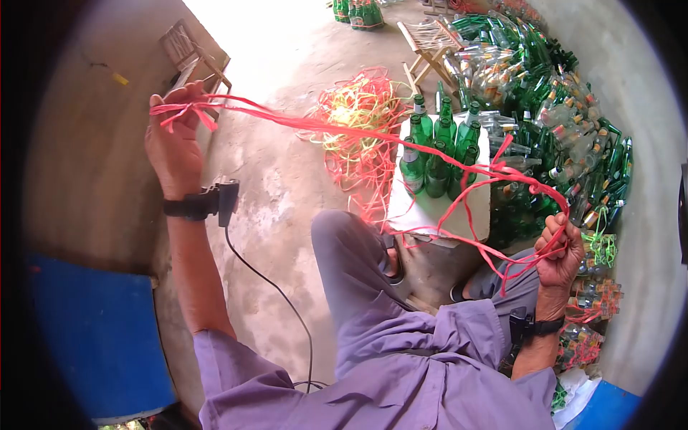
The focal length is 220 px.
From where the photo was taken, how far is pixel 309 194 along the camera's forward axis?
3.359ft

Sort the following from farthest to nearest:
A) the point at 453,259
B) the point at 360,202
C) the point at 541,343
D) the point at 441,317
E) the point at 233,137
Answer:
1. the point at 233,137
2. the point at 360,202
3. the point at 453,259
4. the point at 441,317
5. the point at 541,343

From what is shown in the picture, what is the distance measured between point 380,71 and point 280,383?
1.365m

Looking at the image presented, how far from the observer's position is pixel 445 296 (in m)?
0.777

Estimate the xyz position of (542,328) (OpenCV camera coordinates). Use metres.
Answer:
(0.303, 0.187, 0.231)

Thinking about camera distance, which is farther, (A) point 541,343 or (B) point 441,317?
(B) point 441,317

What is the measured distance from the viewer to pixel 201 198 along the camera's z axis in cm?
22.8

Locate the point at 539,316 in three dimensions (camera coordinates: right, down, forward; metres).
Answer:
(0.303, 0.170, 0.248)

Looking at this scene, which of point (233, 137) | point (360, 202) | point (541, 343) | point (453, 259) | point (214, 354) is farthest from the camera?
point (233, 137)

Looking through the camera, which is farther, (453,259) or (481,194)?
(453,259)

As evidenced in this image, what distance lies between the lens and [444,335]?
0.367 metres

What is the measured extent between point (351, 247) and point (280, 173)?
0.799m

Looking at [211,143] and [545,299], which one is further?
[211,143]

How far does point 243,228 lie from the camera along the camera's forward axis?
3.337 feet

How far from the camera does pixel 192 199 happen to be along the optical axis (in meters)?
0.215

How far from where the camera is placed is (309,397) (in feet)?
0.728

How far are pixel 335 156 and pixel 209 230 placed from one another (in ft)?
2.899

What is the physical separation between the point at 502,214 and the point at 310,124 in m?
0.760

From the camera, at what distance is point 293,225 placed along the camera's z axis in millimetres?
991

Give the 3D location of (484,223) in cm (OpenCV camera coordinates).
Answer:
(39.4, 2.5, 61.7)

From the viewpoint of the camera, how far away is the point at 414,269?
83.2cm

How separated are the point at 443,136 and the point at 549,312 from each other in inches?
18.73

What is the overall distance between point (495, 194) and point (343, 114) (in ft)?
2.516
